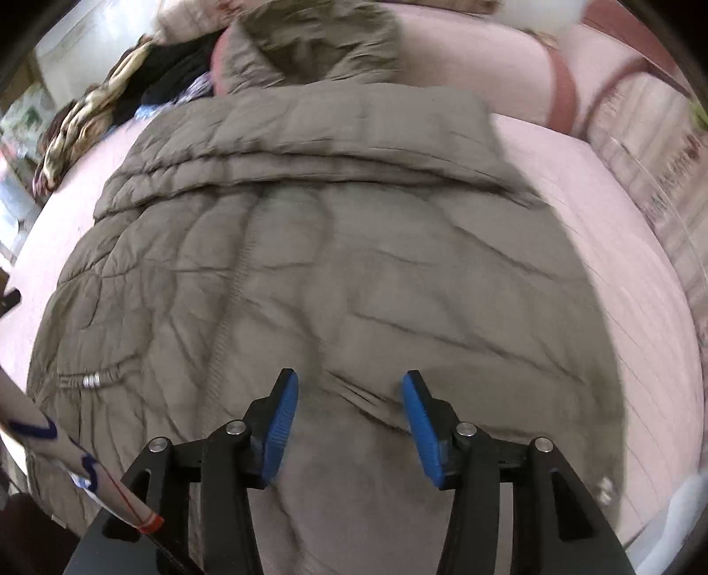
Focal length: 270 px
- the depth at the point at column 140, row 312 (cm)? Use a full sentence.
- The point at column 140, row 312 is at a depth of 15.4 cm.
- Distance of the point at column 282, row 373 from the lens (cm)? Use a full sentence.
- The distance between the lens and the point at column 282, row 373 is 11.0 cm.
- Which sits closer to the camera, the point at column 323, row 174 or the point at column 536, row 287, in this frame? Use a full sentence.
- Comparing the point at column 323, row 174 with the point at column 536, row 287, the nearer to the camera is the point at column 536, row 287.
